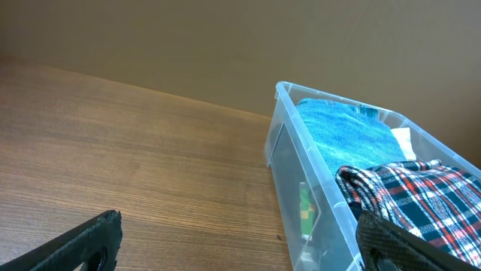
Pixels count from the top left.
Question: For the TCP to reach the container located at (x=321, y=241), what translation is needed in the TCP frame?
1: left: 7.4 centimeters; down: 11.3 centimeters; forward: 8.7 centimeters
2: right: 7.4 centimeters; up: 11.3 centimeters; forward: 8.7 centimeters
3: left: 7.4 centimeters; up: 11.3 centimeters; forward: 8.7 centimeters
4: right: 7.4 centimeters; down: 11.3 centimeters; forward: 8.7 centimeters
Answer: 4: right: 7.4 centimeters; down: 11.3 centimeters; forward: 8.7 centimeters

